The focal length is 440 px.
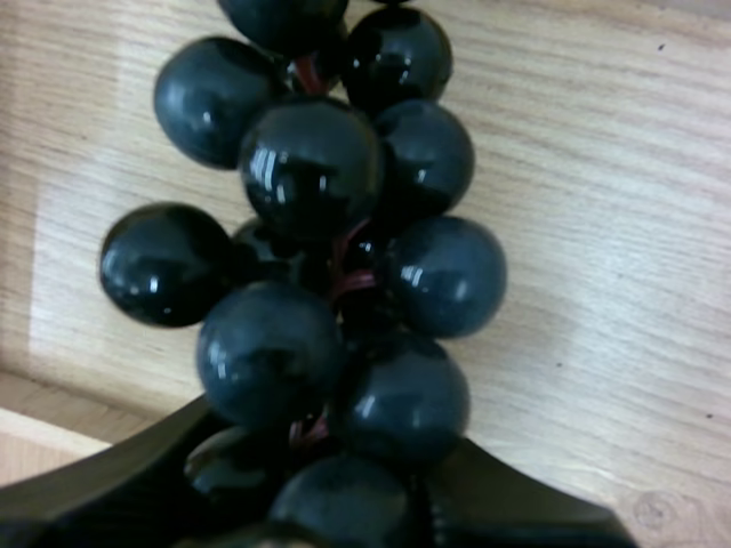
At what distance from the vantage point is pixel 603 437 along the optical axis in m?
0.12

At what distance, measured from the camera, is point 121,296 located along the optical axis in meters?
0.06

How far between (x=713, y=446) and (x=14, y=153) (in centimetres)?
21.3

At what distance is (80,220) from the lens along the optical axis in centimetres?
12.9

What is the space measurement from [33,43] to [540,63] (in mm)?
133

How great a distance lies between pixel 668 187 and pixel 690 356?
0.147 feet

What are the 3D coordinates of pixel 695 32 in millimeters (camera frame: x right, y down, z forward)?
(72, -54, 97)

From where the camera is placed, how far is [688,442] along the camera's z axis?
0.392 feet

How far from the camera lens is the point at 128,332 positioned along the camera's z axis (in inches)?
5.34

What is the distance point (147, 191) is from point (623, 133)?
0.12 metres

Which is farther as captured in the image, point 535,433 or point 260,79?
point 535,433

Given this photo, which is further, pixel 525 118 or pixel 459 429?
pixel 525 118

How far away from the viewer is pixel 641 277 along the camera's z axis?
0.365 feet

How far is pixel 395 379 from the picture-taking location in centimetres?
6.7

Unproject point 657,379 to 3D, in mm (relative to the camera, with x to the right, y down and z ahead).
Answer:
(77, 27, 117)

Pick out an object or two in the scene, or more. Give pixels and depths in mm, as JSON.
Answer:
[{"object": "grapes", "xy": [331, 263], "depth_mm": 82}, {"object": "tray floor", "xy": [617, 227], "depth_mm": 109}]

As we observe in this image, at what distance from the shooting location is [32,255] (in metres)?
0.13

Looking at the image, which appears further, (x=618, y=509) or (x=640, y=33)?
(x=618, y=509)
